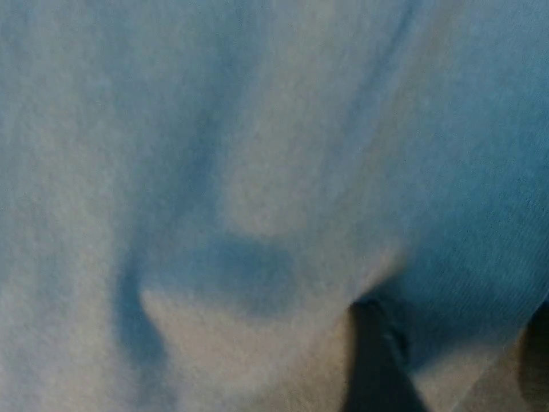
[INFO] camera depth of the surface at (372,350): 9cm
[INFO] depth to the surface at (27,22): 13cm
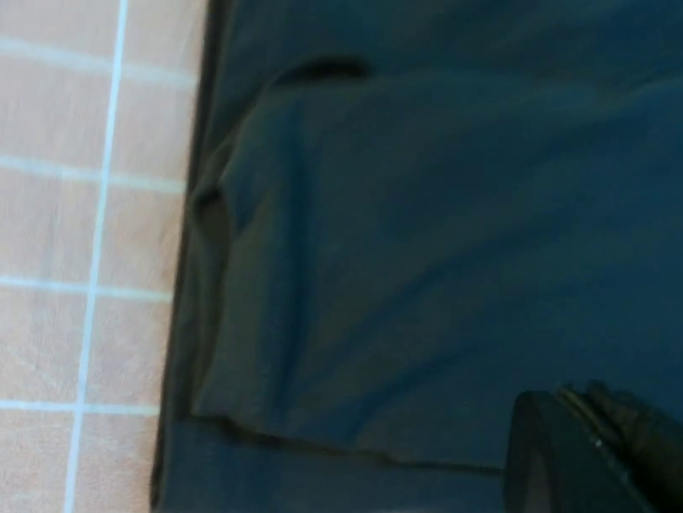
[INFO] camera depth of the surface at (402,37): 31cm
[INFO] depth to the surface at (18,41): 26cm
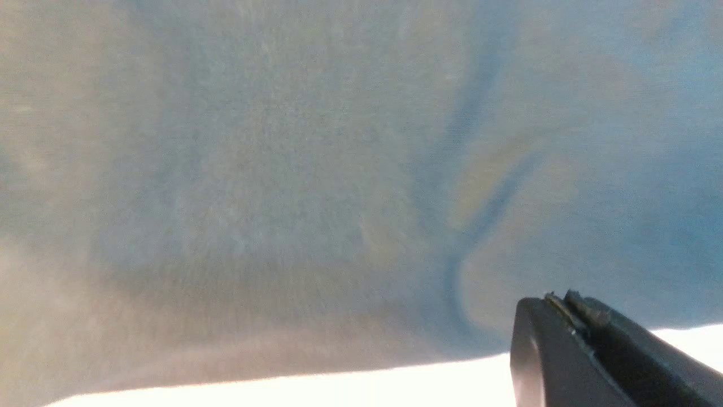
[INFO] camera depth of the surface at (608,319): 11cm
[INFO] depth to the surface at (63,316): 18cm
